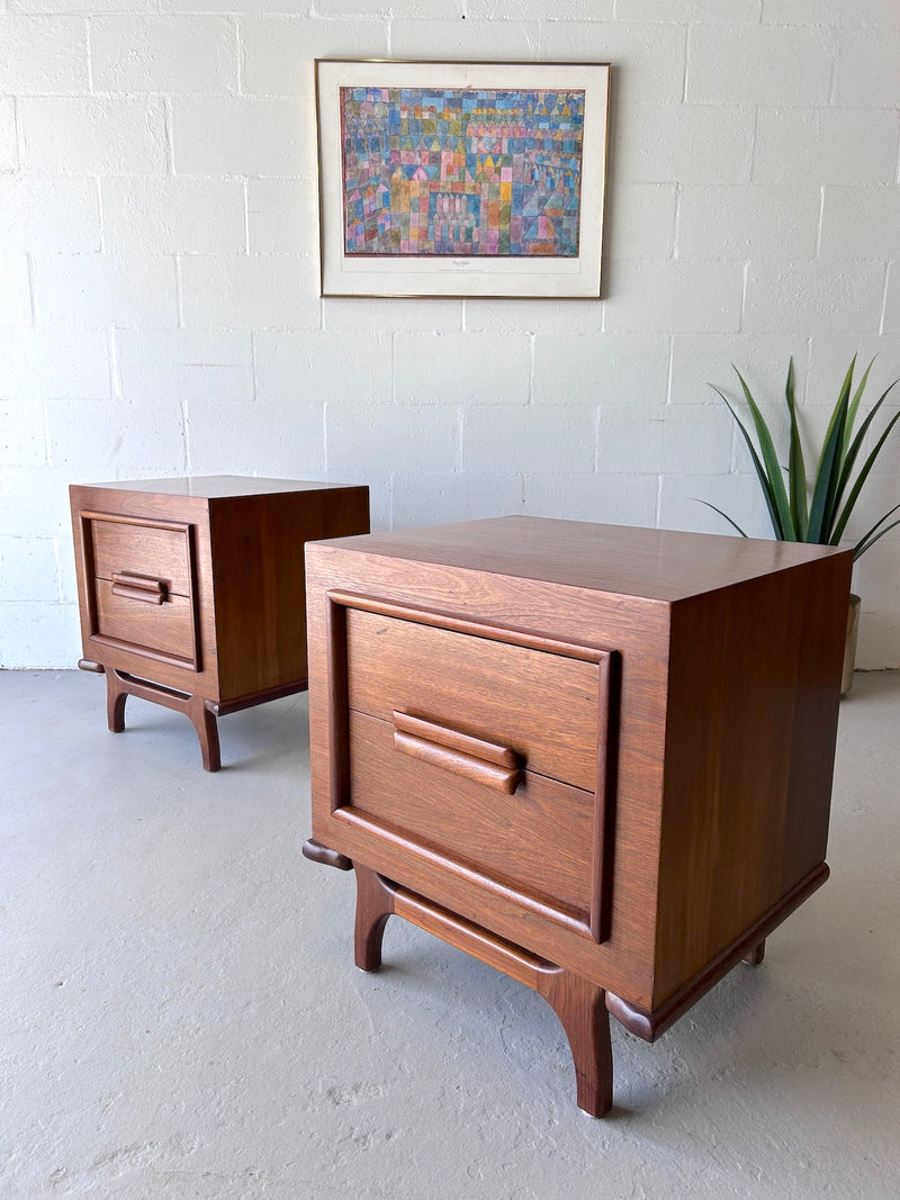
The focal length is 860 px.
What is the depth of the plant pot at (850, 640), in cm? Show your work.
Edges: (856, 594), (846, 697)
Real span ≈ 29.8 cm
Span in pixels = √((856 - 846)² + (697 - 594)²) = 103 px
Distance = focal length × real span / span in pixels = 860 × 29.8 / 103 = 248.8 cm
